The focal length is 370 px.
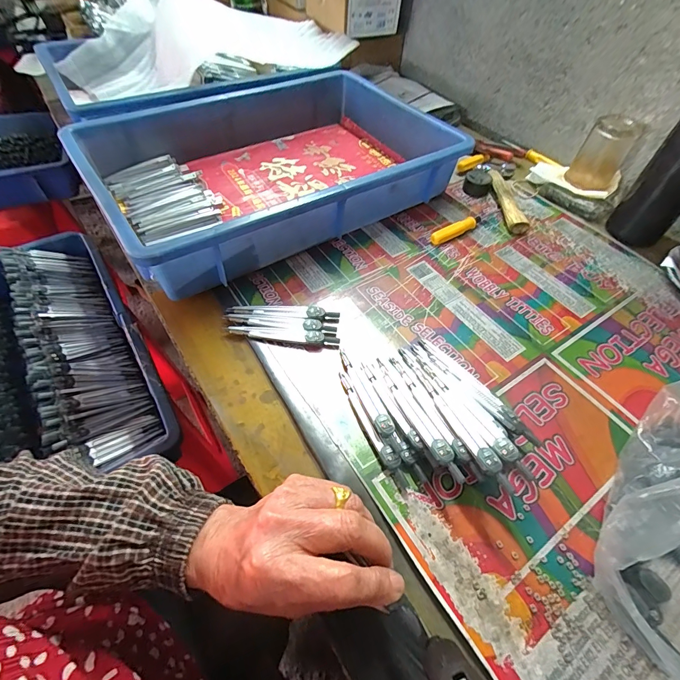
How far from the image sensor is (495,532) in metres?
0.27

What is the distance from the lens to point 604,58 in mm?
479

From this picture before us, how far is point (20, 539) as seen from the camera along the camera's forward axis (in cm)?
24.1

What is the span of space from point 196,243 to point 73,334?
29.6cm

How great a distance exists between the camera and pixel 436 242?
45.9 centimetres

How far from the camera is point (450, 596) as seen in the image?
9.44 inches

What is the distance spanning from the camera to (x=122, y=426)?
43.3cm

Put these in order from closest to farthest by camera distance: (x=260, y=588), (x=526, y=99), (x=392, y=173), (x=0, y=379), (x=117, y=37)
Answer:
(x=260, y=588)
(x=392, y=173)
(x=0, y=379)
(x=526, y=99)
(x=117, y=37)

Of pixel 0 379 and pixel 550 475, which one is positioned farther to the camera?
pixel 0 379

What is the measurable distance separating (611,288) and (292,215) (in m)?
0.38

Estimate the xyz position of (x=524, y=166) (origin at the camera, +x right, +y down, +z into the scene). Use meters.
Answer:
(0.293, -0.277, 0.582)

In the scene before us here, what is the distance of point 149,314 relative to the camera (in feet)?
3.99

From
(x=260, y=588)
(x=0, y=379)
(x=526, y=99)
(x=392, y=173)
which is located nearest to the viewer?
(x=260, y=588)

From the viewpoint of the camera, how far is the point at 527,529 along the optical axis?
0.27 meters

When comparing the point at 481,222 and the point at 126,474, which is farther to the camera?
the point at 481,222

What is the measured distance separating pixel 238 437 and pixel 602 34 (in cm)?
65.4

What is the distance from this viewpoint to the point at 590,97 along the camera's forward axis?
510 millimetres

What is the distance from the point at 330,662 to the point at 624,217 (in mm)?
909

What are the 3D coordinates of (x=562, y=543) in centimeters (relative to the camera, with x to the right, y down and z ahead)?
(16.1, 14.7, 26.5)

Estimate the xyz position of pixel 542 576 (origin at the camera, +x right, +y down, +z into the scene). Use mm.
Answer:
(139, 162, 251)

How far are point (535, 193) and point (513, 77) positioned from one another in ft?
0.66

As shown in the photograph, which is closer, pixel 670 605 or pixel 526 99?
pixel 670 605

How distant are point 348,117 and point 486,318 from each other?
1.429 ft
